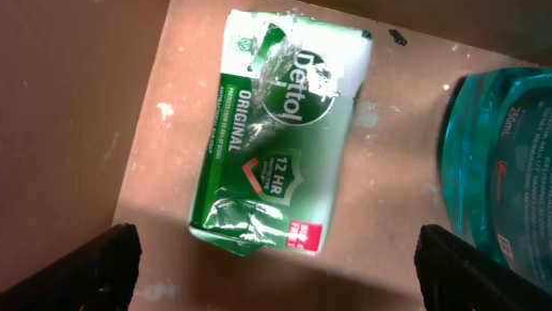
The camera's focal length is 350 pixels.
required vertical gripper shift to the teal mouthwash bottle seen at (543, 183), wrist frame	Up by 1.9 centimeters
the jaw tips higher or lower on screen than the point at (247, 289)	Higher
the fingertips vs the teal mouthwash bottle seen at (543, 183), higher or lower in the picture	Lower
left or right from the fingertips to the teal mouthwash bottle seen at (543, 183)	Right
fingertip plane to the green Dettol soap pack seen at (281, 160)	5.4 centimeters
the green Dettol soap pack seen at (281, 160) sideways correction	Right by 0.4 centimeters
